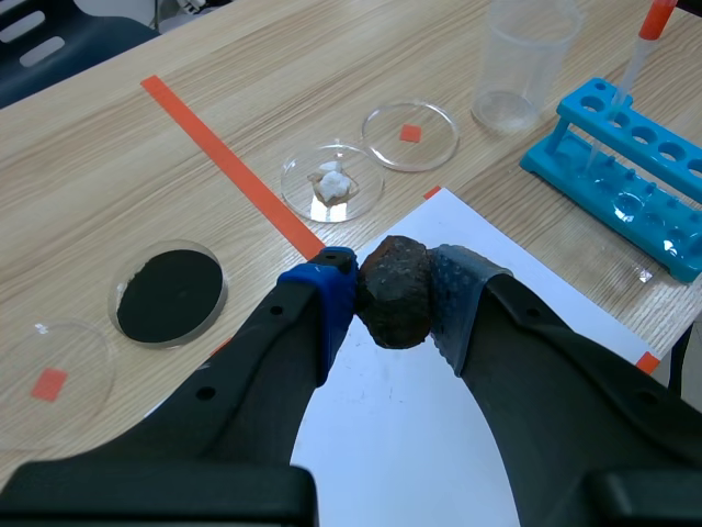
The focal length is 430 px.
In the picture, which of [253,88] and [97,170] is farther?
[253,88]

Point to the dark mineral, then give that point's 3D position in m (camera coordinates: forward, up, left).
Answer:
[396,305], at (0.124, -0.010, -0.012)

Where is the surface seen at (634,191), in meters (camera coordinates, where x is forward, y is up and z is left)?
(0.361, 0.068, -0.236)

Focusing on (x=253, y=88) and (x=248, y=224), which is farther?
(x=253, y=88)

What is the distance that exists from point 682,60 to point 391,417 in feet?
1.666

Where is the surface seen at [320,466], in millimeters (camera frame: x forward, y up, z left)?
(272, -123, 22)

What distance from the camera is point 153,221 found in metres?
0.372

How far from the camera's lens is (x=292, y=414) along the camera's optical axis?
0.106 meters

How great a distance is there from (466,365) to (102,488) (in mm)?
96

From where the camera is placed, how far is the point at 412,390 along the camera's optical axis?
0.970 feet

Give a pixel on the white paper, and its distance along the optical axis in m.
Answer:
(407,450), 0.276 m

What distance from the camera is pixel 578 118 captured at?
326 mm

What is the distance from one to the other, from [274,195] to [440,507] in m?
0.273

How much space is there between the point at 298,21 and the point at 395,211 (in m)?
0.312

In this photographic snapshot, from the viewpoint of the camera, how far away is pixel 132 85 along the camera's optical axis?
467mm

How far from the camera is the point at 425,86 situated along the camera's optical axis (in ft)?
1.497

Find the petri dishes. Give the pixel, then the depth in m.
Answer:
[331,182], 0.371 m

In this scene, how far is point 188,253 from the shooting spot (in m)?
0.349

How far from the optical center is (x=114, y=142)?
1.383ft

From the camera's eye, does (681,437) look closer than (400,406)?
Yes
